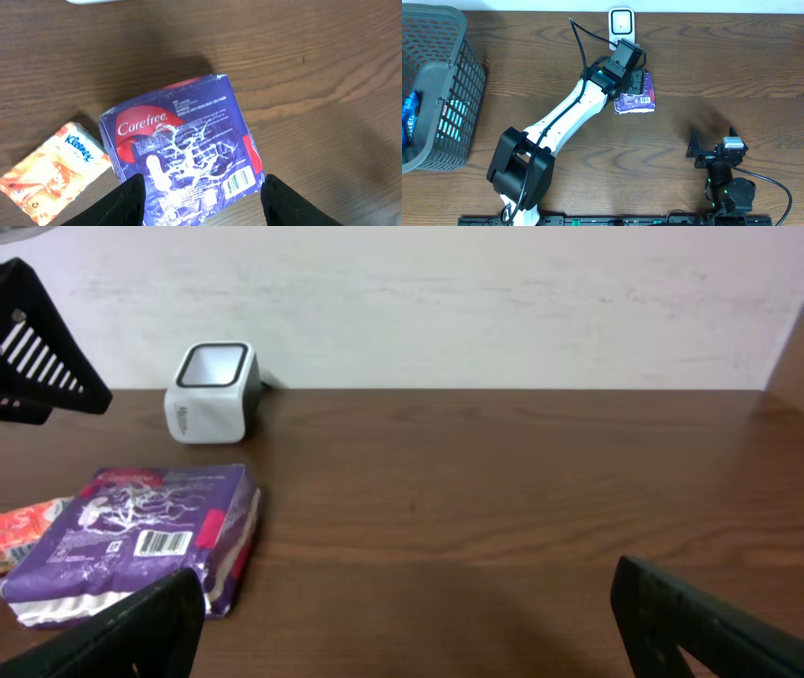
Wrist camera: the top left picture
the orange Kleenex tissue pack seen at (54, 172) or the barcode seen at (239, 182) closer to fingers barcode
